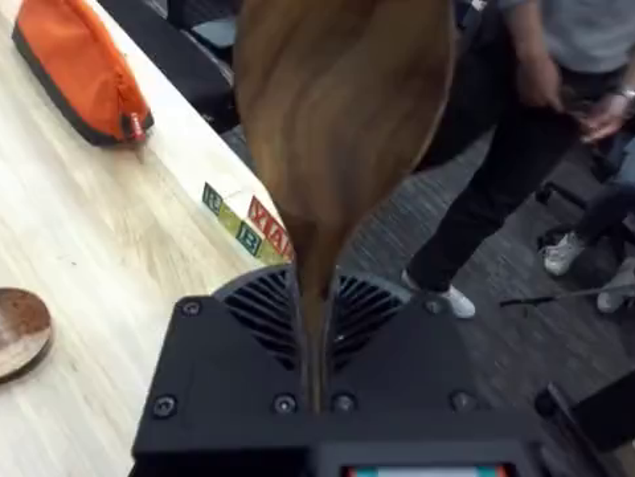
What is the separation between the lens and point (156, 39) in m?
1.373

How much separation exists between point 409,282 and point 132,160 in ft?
4.384

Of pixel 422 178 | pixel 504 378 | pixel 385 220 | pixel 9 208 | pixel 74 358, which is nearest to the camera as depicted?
pixel 74 358

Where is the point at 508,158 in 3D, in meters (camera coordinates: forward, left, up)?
(1.282, -0.503, 0.212)

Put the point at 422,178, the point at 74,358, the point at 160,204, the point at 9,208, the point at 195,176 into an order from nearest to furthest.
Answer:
the point at 74,358
the point at 9,208
the point at 160,204
the point at 195,176
the point at 422,178

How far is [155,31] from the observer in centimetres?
139.7

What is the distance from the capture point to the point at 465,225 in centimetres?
145.5

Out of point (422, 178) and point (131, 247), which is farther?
point (422, 178)

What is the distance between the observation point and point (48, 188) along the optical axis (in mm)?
449

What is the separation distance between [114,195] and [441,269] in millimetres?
1286

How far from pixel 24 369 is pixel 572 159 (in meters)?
3.184

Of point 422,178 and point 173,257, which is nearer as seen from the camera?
point 173,257

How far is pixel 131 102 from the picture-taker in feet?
1.533

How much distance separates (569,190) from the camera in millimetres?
2652

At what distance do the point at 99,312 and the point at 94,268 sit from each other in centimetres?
4.4

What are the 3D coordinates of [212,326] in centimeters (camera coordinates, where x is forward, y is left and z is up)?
(15.4, 3.3, -2.8)

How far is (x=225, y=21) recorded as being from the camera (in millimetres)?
1104

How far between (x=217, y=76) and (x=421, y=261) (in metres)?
0.875

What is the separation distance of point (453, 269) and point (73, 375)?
4.552ft

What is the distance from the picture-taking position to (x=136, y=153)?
0.519 metres

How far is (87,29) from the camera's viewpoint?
483 mm

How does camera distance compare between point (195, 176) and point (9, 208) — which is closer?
point (9, 208)

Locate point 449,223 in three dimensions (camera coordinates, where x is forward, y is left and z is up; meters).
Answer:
(1.504, -0.406, 0.047)
